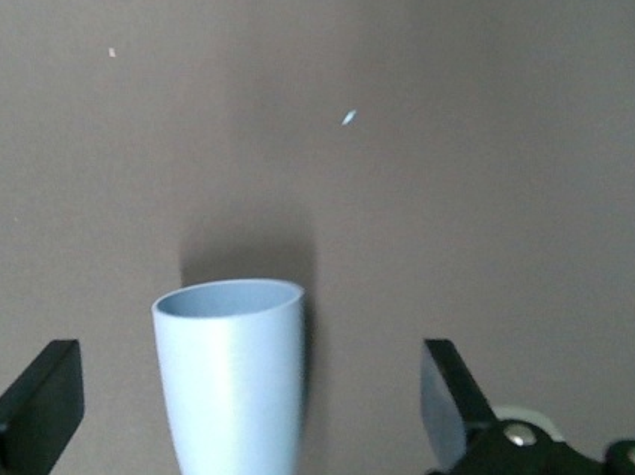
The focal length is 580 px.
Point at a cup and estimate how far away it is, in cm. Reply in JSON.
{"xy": [230, 336], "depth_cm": 29.0}
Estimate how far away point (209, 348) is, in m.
0.290
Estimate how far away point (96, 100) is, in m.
0.357
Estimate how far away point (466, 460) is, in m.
0.098
